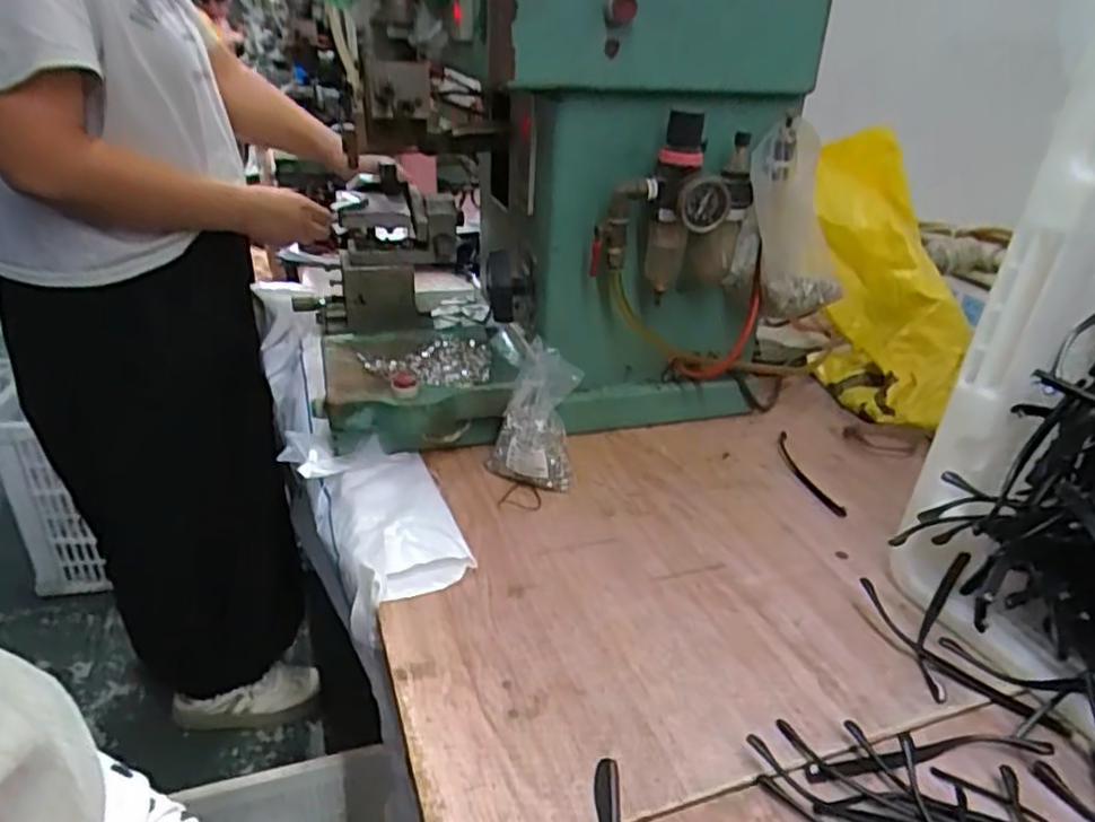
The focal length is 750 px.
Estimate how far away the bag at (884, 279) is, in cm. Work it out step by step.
Edges: (892, 131), (890, 424)
Actual span ≈ 31.3 cm
Apparent span = √((892 - 890)² + (424 - 131)²) = 293 px
Distance from the camera = focal length · actual span / apparent span = 750 · 31.3 / 293 = 80.1 cm
